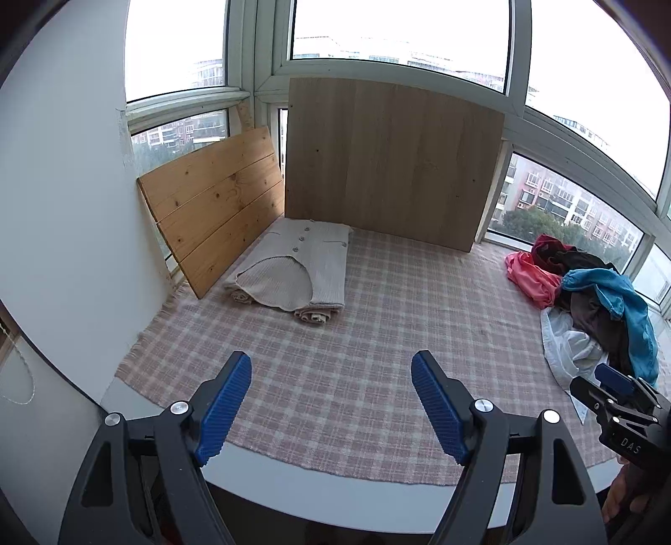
<question>Camera-to-folded beige knit cardigan at (x=294, y=273) range?</question>
<answer>52 centimetres</answer>
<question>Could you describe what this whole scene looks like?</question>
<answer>A window nook has a plaid cloth spread over a pale surface, with two wooden boards propped up at the back and a folded, buttoned garment in front of them. A heap of colourful fabric sits on the right, and buildings are visible through the windows. Dark gripper jaws with blue pads reach in from the bottom.</answer>
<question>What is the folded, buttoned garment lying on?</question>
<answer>The plaid cloth</answer>
<question>What's the range from the camera to the larger plain board at (x=390, y=164)?</question>
<answer>64 centimetres</answer>
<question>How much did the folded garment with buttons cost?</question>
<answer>The photo doesn't show what it cost, so I can't tell.</answer>
